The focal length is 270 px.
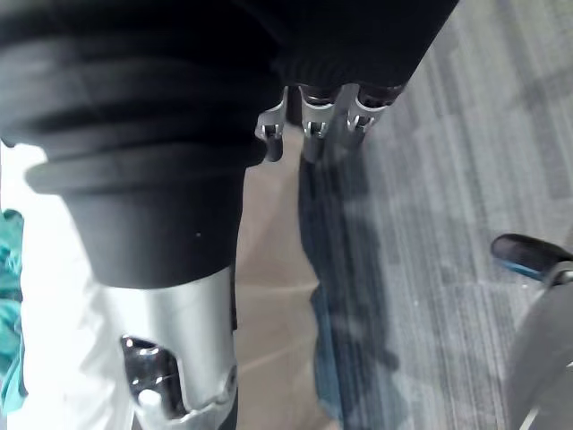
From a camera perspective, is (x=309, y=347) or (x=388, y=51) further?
(x=309, y=347)

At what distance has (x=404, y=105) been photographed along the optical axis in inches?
26.89

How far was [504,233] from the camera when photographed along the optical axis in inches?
20.48

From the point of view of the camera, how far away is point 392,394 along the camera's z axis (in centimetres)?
66.4

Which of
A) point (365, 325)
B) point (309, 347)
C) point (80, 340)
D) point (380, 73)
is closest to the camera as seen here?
point (380, 73)

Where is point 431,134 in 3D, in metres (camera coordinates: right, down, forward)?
(0.355, -0.212, 0.629)

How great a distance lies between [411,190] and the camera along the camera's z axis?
658 millimetres

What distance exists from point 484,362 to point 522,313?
0.124m

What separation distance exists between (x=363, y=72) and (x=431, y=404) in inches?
29.71

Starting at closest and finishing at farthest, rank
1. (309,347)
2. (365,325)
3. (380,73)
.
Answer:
(380,73), (309,347), (365,325)

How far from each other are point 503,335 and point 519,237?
0.190 metres

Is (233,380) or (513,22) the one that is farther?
(513,22)

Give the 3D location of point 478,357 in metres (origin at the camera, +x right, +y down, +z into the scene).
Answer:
(0.401, 0.267, 0.540)

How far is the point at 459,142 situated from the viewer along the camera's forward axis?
1.921 ft

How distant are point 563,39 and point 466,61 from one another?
6.39 inches

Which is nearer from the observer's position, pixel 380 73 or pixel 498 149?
pixel 380 73

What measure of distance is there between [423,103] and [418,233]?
0.312 m

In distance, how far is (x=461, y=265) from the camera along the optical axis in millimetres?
572

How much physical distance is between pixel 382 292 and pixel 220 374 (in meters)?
0.710

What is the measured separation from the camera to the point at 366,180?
2.463 ft

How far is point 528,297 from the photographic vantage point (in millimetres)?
487

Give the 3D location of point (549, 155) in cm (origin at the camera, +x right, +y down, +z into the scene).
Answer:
(48.4, -12.6, 47.6)

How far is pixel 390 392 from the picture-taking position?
666mm
